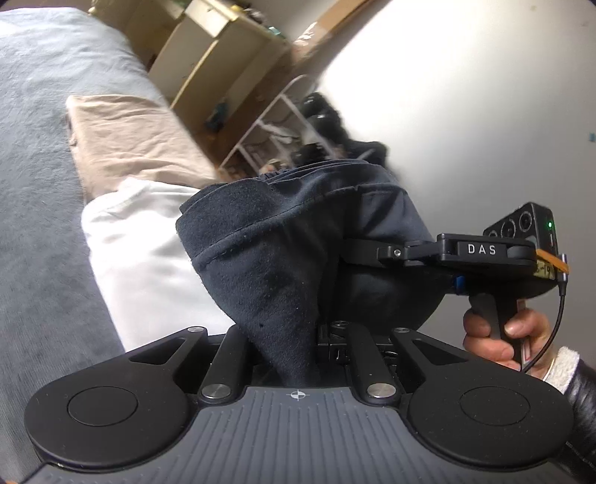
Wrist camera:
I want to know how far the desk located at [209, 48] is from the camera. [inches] 31.4 inches.
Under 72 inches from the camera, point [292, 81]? Yes.
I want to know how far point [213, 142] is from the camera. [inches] 50.2 inches.
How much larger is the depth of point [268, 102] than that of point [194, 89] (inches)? 6.4 inches.
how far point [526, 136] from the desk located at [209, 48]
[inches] 52.1 inches.
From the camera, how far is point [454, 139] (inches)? 38.5 inches.
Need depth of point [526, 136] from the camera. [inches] 32.6 inches.
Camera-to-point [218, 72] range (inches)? 37.6 inches.
